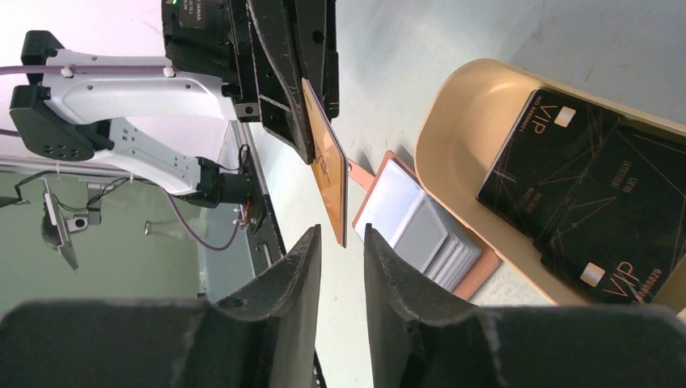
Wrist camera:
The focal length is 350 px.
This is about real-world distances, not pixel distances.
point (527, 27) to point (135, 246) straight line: 140.6 cm.
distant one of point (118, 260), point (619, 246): Point (118, 260).
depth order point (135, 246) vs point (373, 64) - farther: Point (135, 246).
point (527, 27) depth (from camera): 25.5 cm.
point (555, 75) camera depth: 23.5 cm.
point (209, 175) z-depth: 65.8 cm.
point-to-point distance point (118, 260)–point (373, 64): 131.2 cm.
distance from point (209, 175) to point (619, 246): 62.8 cm.
